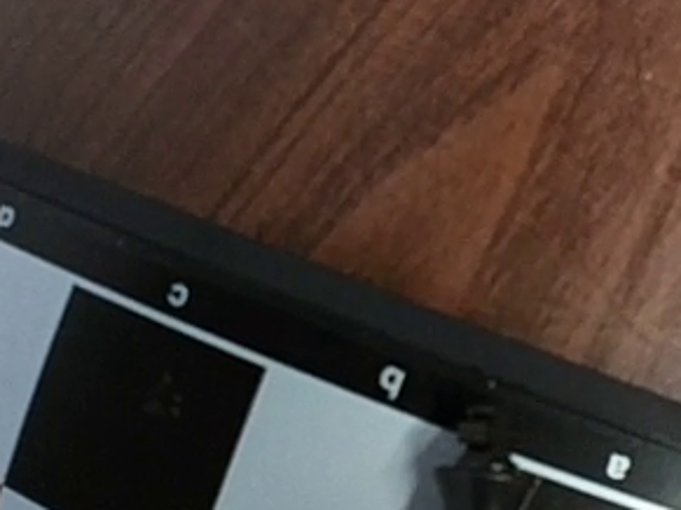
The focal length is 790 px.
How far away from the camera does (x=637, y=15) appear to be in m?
0.123

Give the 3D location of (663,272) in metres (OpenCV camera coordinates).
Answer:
(0.050, 0.003, 0.115)

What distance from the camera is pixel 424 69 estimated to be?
0.413ft

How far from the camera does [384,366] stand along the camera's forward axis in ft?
0.333

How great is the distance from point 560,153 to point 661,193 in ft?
0.057

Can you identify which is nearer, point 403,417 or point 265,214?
point 403,417

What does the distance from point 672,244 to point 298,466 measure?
6.6cm

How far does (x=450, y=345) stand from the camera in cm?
10.1

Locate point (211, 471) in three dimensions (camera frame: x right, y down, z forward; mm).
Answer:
(-18, 29, 102)

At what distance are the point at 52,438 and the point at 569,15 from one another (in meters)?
0.105

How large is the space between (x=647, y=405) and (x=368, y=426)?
37mm

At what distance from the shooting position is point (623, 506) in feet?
0.308

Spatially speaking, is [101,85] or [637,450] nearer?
[637,450]

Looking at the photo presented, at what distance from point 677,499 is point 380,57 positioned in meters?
0.082

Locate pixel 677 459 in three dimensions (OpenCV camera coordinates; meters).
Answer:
(0.044, 0.027, 0.094)

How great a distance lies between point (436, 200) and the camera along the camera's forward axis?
0.122 meters

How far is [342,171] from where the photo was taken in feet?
0.409

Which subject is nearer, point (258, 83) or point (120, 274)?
point (120, 274)

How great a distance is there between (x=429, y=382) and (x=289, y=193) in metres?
0.041

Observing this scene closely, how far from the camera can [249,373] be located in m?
0.104

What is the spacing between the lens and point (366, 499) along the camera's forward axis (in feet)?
0.324
